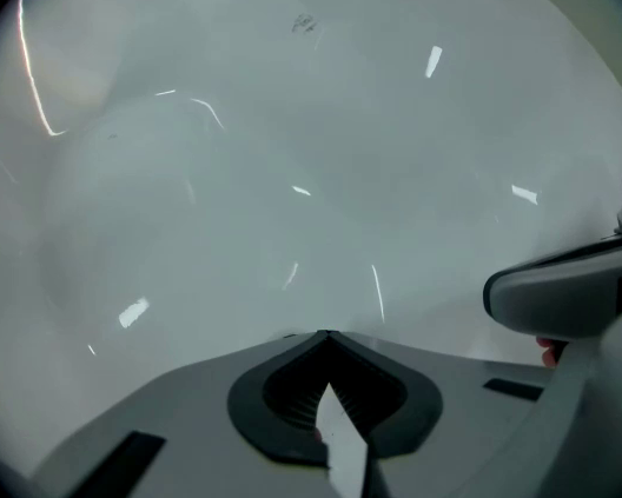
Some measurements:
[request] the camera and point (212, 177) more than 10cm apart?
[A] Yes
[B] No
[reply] [A]
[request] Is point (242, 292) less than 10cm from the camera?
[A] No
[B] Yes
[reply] [A]
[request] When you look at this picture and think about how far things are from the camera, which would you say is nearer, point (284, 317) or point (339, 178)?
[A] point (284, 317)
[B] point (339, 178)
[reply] [A]
